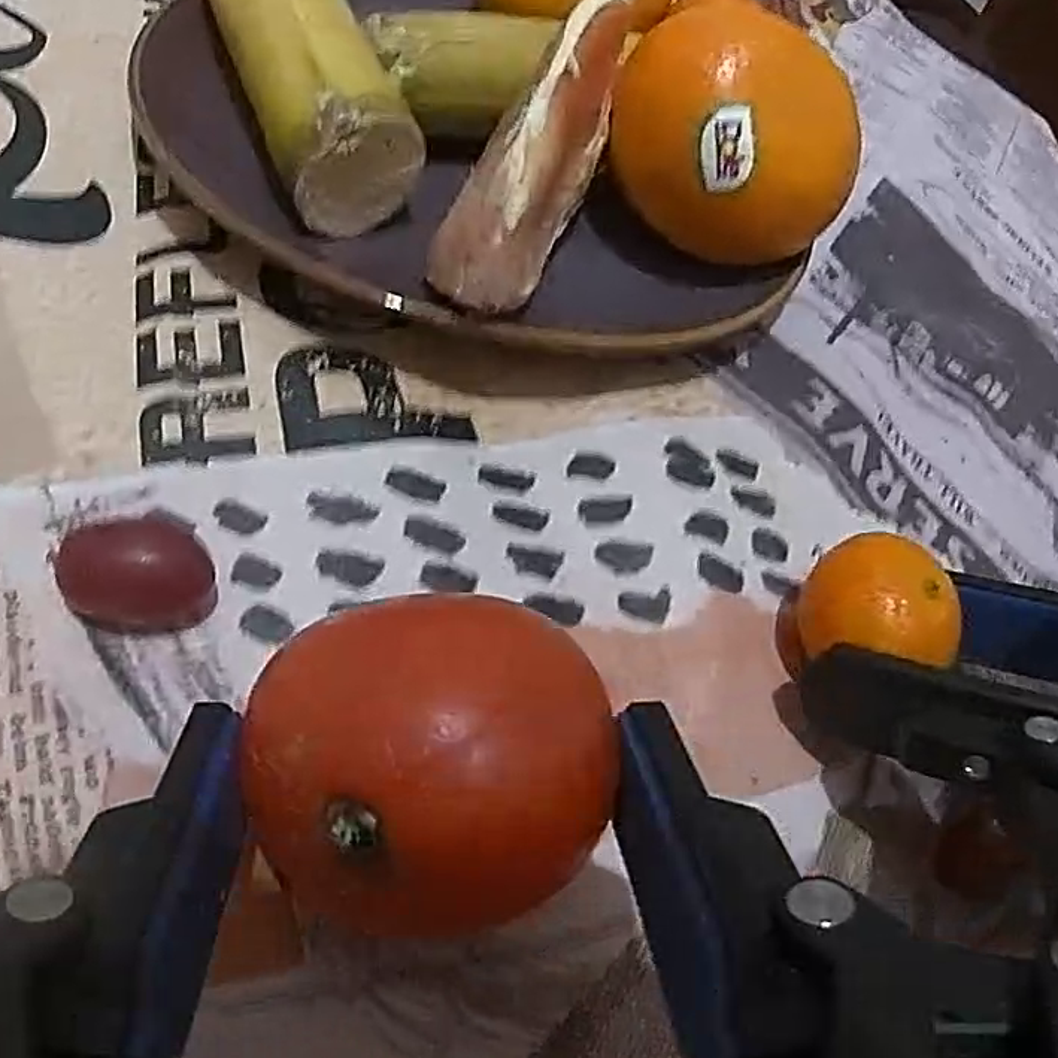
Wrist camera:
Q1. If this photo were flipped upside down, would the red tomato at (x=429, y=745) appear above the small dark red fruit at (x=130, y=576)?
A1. Yes.

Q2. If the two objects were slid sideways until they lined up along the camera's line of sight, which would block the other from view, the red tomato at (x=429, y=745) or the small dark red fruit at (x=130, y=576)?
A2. The red tomato.

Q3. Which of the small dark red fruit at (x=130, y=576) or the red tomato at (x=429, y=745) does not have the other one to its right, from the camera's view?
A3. The red tomato.

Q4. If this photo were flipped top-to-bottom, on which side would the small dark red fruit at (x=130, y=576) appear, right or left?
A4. Left.

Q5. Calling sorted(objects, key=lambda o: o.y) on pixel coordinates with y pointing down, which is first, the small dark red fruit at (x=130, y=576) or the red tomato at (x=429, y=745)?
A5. The small dark red fruit.

